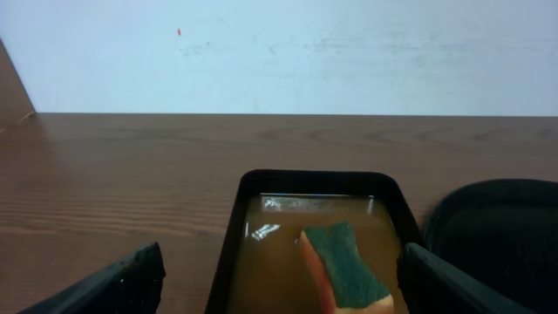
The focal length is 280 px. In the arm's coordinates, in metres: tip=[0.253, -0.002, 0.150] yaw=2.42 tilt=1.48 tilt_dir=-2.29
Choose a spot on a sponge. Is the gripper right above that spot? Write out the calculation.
Sponge: at (359, 290)
Spot straight below the gripper: below the picture
Gap right in the picture ≈ 0.066 m
Gap up in the picture ≈ 0.074 m
Picture right, in the arm's axes = (cos(yaw), sin(yaw)) = (cos(2.42), sin(2.42)) = (-0.751, 0.661)
Picture up, in the arm's axes = (-sin(yaw), cos(yaw)) = (-0.661, -0.751)
Move = gap right * picture right + gap up * picture up = 0.066 * (-0.751, 0.661) + 0.074 * (-0.661, -0.751) = (-0.098, -0.012) m
Target = tip + move = (0.253, -0.002) + (-0.098, -0.012) = (0.155, -0.014) m
Distance to move = sqrt((-0.098)^2 + (-0.012)^2) = 0.099 m
Lined up (within 0.02 m)? 0.099 >= 0.02, so no
